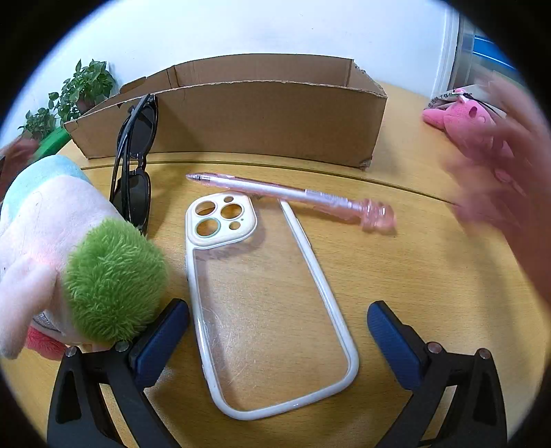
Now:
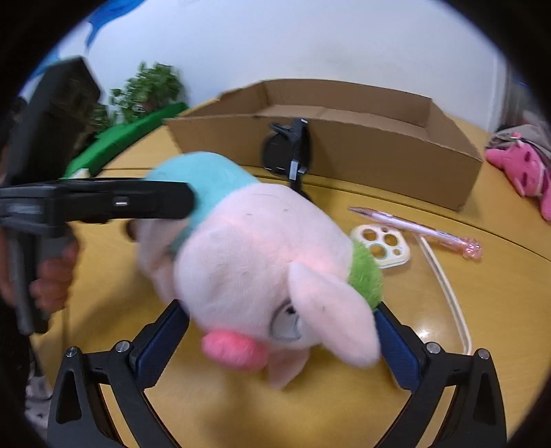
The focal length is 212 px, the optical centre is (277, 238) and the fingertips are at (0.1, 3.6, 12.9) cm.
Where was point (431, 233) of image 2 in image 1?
[296, 195]
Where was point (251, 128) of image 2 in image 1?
[120, 117]
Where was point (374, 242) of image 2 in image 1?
[207, 217]
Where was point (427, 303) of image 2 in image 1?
[284, 294]
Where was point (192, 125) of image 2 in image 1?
[80, 126]
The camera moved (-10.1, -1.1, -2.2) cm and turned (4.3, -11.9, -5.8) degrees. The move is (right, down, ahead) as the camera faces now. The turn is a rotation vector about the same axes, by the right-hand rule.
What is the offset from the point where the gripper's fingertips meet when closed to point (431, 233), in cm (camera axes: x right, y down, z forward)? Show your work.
In image 1: (296, 195)
Lens distortion: too large to triangulate
Depth ≈ 16.0 cm
Right of the camera ≈ 14.5 cm
Down from the camera ≈ -0.5 cm
Offset = (right, down, depth) − fingertips = (14.5, -0.5, 16.0) − (0.1, 3.6, 12.9) = (14.4, -4.1, 3.1) cm
If I closed now, would that point be between the fingertips? no
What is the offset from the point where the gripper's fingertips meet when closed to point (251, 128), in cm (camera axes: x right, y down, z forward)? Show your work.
In image 1: (120, 117)
Lens distortion: too large to triangulate
Depth ≈ 22.8 cm
Right of the camera ≈ -3.1 cm
Down from the camera ≈ -13.2 cm
Offset = (right, down, depth) − fingertips = (-3.1, -13.2, 22.8) − (0.1, 3.6, 12.9) = (-3.2, -16.8, 9.9) cm
If I closed now, would that point be between the fingertips? no
